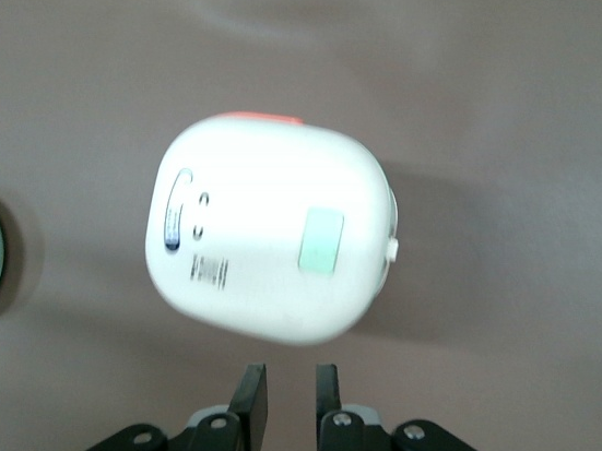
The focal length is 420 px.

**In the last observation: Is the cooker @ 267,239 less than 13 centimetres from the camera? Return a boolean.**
False

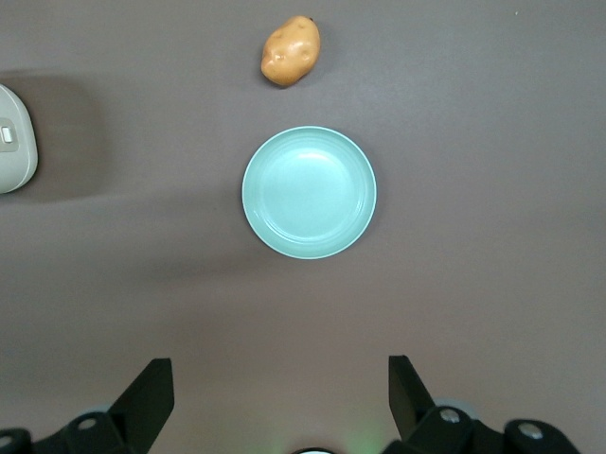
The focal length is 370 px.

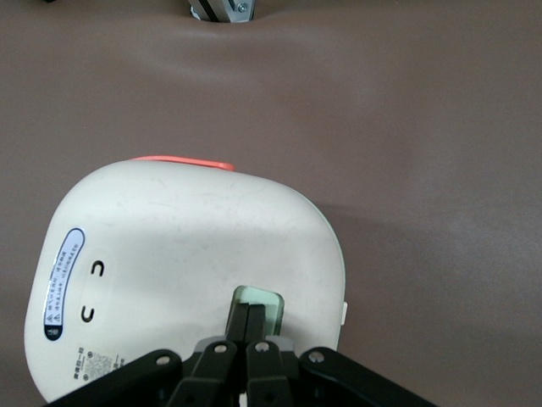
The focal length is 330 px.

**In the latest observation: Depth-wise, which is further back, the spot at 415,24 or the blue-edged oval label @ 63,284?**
The more distant is the spot at 415,24.

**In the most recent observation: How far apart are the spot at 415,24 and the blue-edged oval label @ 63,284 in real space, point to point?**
My estimate is 39.0 centimetres.

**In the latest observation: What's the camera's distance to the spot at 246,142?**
That's 36.7 centimetres.

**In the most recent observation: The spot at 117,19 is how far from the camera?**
Estimated at 43.3 centimetres.

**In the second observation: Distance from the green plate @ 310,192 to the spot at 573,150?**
It comes to 40.2 centimetres.

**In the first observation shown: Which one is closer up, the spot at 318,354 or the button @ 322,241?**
The button @ 322,241 is closest.

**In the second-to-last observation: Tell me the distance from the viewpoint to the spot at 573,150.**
Maybe 54.4 centimetres.

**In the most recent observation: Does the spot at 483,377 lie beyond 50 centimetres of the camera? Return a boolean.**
False

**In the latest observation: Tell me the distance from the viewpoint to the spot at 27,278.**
Approximately 40.8 centimetres.

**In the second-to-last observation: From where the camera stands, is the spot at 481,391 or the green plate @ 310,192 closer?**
The green plate @ 310,192 sits closer.

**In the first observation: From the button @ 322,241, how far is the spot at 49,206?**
Straight line: 46.6 centimetres.

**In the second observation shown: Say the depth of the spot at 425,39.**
Close to 50.6 centimetres.

